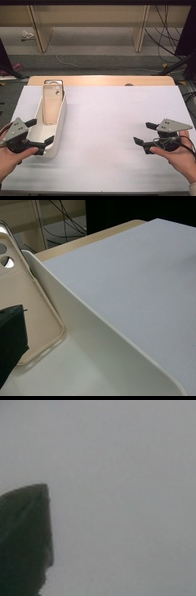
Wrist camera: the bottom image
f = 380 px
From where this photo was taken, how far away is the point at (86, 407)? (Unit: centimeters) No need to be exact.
33 centimeters, roughly.
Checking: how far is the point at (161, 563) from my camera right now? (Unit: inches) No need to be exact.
9 inches.
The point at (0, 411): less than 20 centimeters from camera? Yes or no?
no
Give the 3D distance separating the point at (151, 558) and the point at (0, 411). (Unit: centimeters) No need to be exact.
Best guess: 20 centimeters.
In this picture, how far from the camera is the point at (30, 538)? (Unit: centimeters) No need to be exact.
9 centimeters from the camera.
